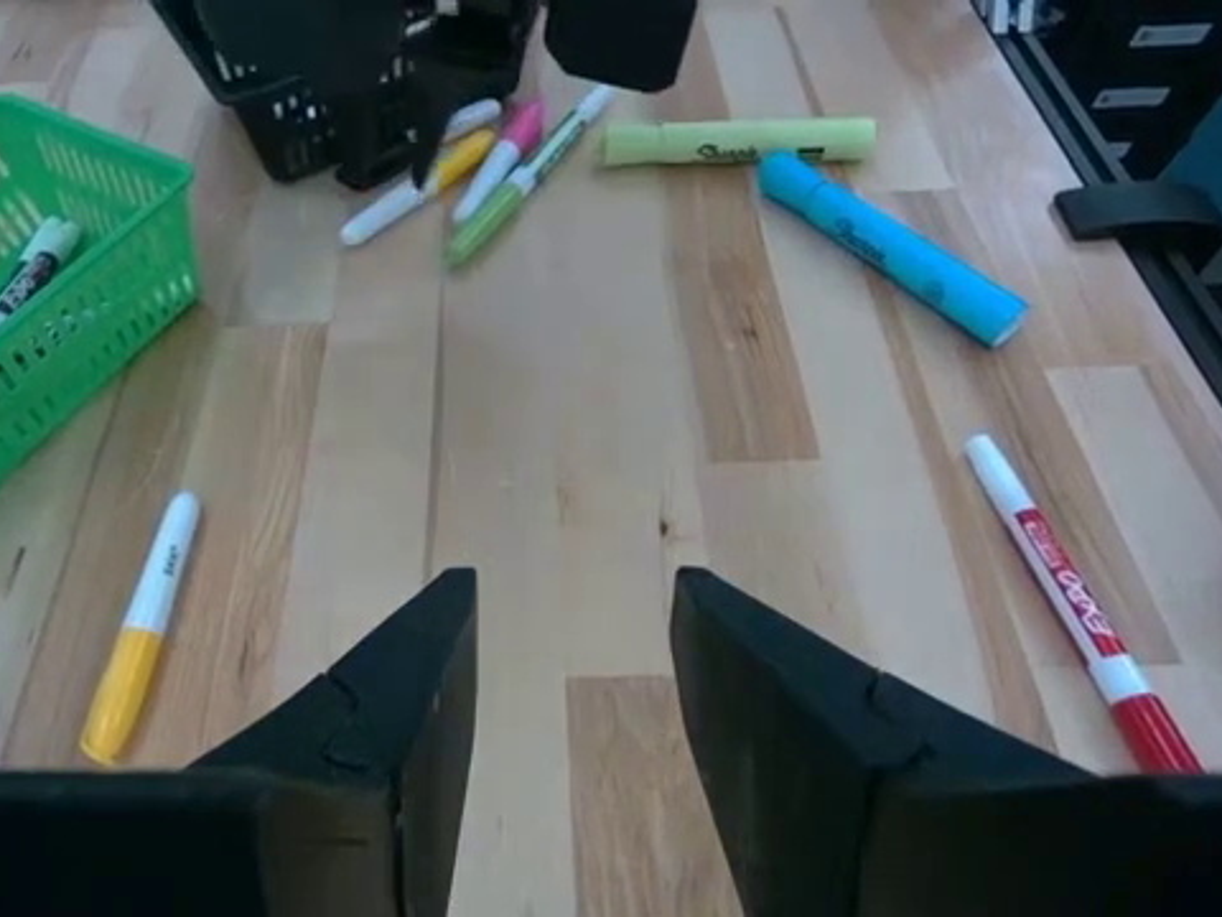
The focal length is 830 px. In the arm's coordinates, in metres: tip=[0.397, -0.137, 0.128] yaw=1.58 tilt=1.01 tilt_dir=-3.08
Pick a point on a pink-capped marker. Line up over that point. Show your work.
Pink-capped marker: at (525, 128)
Going straight down, the gripper lands at: (590, 853)
Error right in the image ≈ -0.010 m
Error up in the image ≈ 0.297 m
Image right, in the arm's axes = (cos(yaw), sin(yaw)) = (cos(1.58), sin(1.58)) = (-0.009, 1.000)
Image up, in the arm's axes = (-sin(yaw), cos(yaw)) = (-1.000, -0.009)
Move = error right * image right + error up * image up = -0.010 * (-0.009, 1.000) + 0.297 * (-1.000, -0.009) = (-0.297, -0.013) m
Target = tip + move = (0.397, -0.137) + (-0.297, -0.013) = (0.100, -0.150) m
Distance to move = sqrt((-0.297)^2 + (-0.013)^2) = 0.297 m
Lined up before the move (within 0.02 m)? 0.297 >= 0.02, so no
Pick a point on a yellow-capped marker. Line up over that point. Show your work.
Yellow-capped marker: at (355, 230)
Going straight down, the gripper lands at: (590, 853)
Error right in the image ≈ -0.084 m
Error up in the image ≈ 0.240 m
Image right, in the arm's axes = (cos(yaw), sin(yaw)) = (cos(1.58), sin(1.58)) = (-0.009, 1.000)
Image up, in the arm's axes = (-sin(yaw), cos(yaw)) = (-1.000, -0.009)
Move = error right * image right + error up * image up = -0.084 * (-0.009, 1.000) + 0.240 * (-1.000, -0.009) = (-0.239, -0.086) m
Target = tip + move = (0.397, -0.137) + (-0.239, -0.086) = (0.158, -0.223) m
Distance to move = sqrt((-0.239)^2 + (-0.086)^2) = 0.254 m
Lined up before the move (within 0.02 m)? 0.254 >= 0.02, so no
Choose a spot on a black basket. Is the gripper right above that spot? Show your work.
Black basket: at (299, 123)
Going straight down, the gripper lands at: (590, 853)
Error right in the image ≈ -0.108 m
Error up in the image ≈ 0.286 m
Image right, in the arm's axes = (cos(yaw), sin(yaw)) = (cos(1.58), sin(1.58)) = (-0.009, 1.000)
Image up, in the arm's axes = (-sin(yaw), cos(yaw)) = (-1.000, -0.009)
Move = error right * image right + error up * image up = -0.108 * (-0.009, 1.000) + 0.286 * (-1.000, -0.009) = (-0.285, -0.111) m
Target = tip + move = (0.397, -0.137) + (-0.285, -0.111) = (0.112, -0.248) m
Distance to move = sqrt((-0.285)^2 + (-0.111)^2) = 0.306 m
Lined up (within 0.02 m)? 0.306 >= 0.02, so no
